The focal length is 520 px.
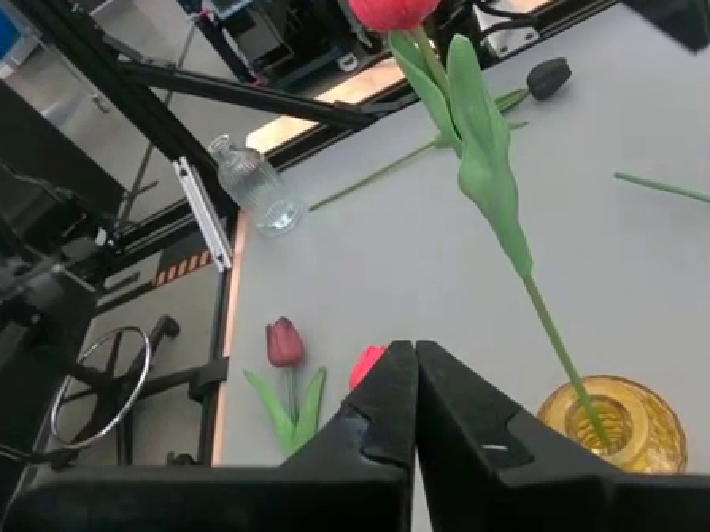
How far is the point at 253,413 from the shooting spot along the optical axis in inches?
18.98

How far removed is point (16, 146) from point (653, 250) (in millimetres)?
2951

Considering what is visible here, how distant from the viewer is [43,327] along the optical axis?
4.725 ft

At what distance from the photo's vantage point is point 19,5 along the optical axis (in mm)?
516

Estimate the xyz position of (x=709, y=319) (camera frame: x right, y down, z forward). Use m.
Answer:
(0.239, 0.036, 0.337)

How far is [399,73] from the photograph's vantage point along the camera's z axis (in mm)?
713

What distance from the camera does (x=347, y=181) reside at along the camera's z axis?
624mm

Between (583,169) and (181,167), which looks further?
(181,167)

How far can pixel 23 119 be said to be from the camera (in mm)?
2674

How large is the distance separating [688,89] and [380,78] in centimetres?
39.8

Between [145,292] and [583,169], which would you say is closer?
[583,169]

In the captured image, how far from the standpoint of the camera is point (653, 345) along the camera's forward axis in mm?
346

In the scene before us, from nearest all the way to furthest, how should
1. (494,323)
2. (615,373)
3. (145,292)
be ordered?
1. (615,373)
2. (494,323)
3. (145,292)

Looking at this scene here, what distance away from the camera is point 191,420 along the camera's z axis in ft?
5.53

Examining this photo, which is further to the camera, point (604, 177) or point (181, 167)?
point (181, 167)

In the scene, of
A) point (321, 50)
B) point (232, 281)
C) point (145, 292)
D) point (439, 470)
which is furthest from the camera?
point (321, 50)

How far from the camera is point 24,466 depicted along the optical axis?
1.97 meters

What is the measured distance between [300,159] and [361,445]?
2.175 ft

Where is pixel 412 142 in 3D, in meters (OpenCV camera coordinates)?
(0.068, -0.146, 0.604)

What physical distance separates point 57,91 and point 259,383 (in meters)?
4.60

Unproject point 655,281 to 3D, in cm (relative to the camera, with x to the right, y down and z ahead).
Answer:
(22.2, 1.2, 37.1)

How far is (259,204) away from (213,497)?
597 mm

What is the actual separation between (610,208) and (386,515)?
1.477 ft
